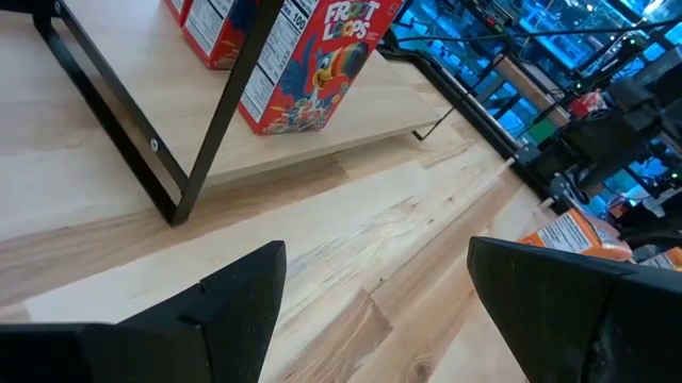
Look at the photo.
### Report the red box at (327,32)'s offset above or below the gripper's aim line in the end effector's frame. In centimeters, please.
The gripper's vertical error to the red box at (327,32), expressed in its own frame, is 7.6 cm up.

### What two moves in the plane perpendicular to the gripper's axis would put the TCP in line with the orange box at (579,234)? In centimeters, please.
It's 21.4 cm right and 9.3 cm down in the gripper's frame.

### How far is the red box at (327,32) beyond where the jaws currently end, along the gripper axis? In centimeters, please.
About 12.8 cm along the axis.

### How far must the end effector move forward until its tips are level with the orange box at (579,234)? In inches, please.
Still 7.8 in.

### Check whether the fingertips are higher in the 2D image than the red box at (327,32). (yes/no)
No.

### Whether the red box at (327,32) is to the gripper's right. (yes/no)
no

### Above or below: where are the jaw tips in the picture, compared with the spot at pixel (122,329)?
In the picture, the jaw tips are above the spot at pixel (122,329).

